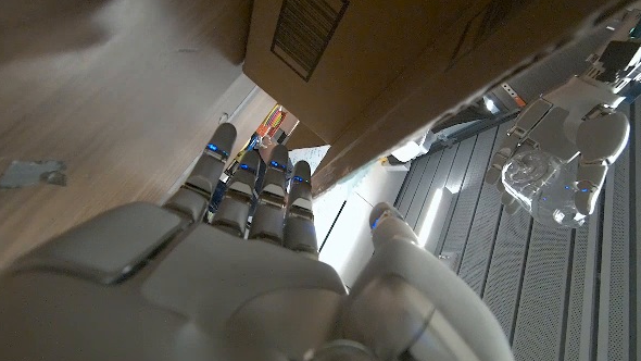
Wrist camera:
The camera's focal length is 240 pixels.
closest to cam between the spot at pixel (62, 189) and the spot at pixel (409, 207)? That's the spot at pixel (62, 189).
depth of the spot at pixel (33, 0) 77 millimetres from the camera.
What's nearer the camera in this picture, the box seen at (404, 48) or the spot at pixel (168, 39)? The spot at pixel (168, 39) is in front.
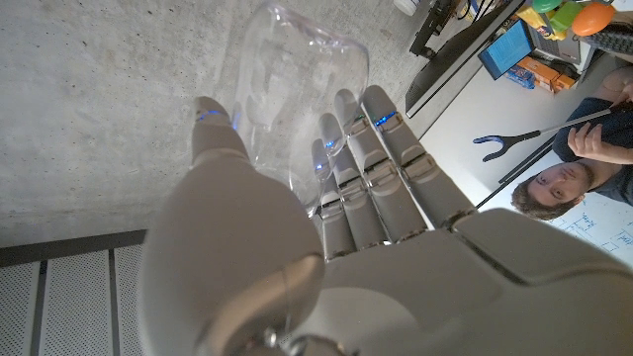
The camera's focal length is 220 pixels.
closest to cam between the spot at pixel (374, 103) and the spot at pixel (93, 164)? That's the spot at pixel (374, 103).
depth of the spot at pixel (533, 148) 1498 millimetres from the camera.
What's nearer the camera in this picture, the spot at pixel (529, 56) or the spot at pixel (234, 74)? The spot at pixel (234, 74) is in front.
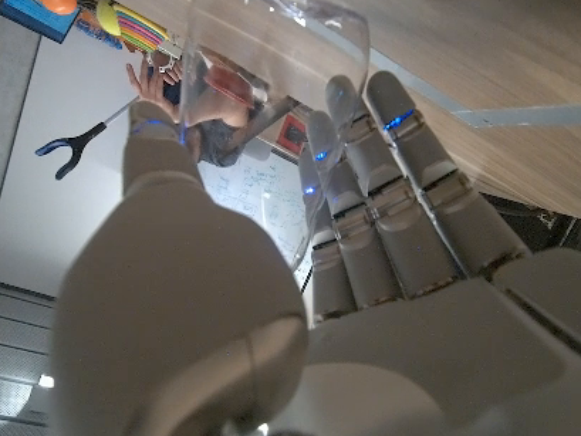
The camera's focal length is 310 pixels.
closest to cam between the spot at pixel (445, 37) and the spot at pixel (66, 203)? That's the spot at pixel (445, 37).
depth of the spot at pixel (361, 222) 118 millimetres from the camera.
What's nearer the camera in this picture, the spot at pixel (60, 131) or the spot at pixel (436, 97)? The spot at pixel (436, 97) is in front.
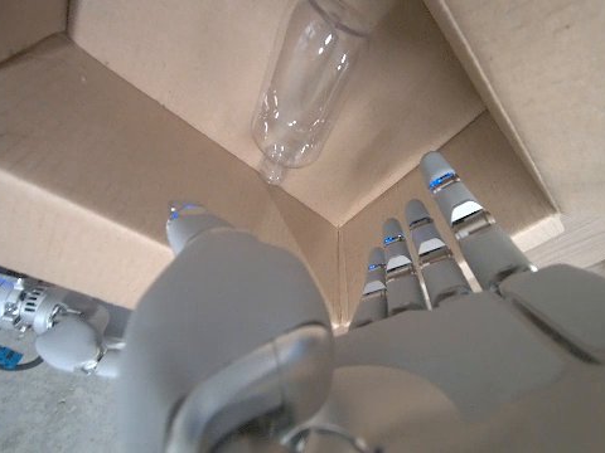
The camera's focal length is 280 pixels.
closest to cam between the bottle seen at (303, 77) and the spot at pixel (518, 43)? That's the spot at pixel (518, 43).
depth of the spot at pixel (371, 57) 234 millimetres from the camera.
What's nearer the camera in this picture, the spot at pixel (8, 47) or the spot at pixel (575, 140)? The spot at pixel (575, 140) is in front.
